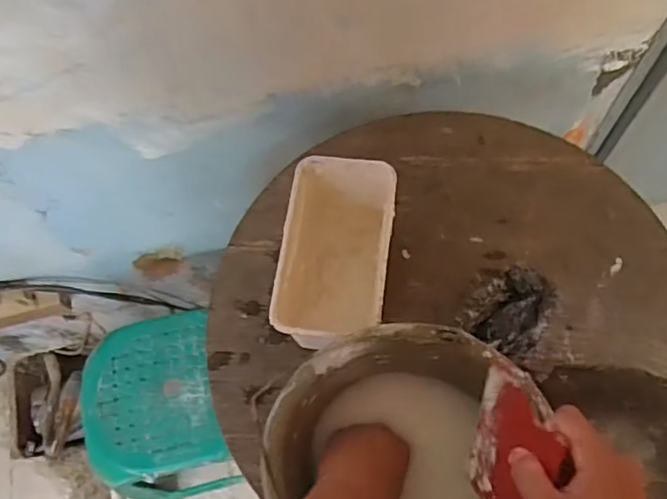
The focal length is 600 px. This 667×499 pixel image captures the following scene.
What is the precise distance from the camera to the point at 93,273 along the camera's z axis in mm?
1144

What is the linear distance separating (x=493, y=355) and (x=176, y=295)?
878 mm

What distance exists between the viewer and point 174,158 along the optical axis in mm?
898

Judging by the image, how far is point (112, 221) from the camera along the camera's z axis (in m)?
1.020

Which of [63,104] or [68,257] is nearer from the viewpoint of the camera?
[63,104]

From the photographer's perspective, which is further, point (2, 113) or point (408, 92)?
point (408, 92)

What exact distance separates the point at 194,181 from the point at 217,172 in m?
0.042

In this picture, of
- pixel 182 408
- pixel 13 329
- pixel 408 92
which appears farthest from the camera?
pixel 13 329

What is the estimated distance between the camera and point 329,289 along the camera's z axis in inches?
28.57

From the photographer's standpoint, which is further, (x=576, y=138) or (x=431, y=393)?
(x=576, y=138)

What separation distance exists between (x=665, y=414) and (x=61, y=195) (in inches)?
33.31

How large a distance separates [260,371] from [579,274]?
1.331ft

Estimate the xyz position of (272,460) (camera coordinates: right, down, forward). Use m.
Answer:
(-0.054, 0.187, 0.533)

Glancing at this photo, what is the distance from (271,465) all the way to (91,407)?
21.57 inches

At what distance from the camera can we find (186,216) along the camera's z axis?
1.070 meters

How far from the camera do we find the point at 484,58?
33.54 inches

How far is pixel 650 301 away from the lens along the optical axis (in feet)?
2.390

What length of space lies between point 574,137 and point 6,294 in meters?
1.087

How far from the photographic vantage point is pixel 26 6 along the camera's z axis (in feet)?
1.907

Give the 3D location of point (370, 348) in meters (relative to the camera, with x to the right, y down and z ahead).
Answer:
(0.034, 0.093, 0.565)

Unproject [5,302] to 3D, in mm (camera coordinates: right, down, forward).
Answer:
(-598, 96, 1097)

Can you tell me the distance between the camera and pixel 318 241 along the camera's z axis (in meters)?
0.715

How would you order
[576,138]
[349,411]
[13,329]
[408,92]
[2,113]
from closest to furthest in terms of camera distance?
[349,411], [2,113], [408,92], [576,138], [13,329]
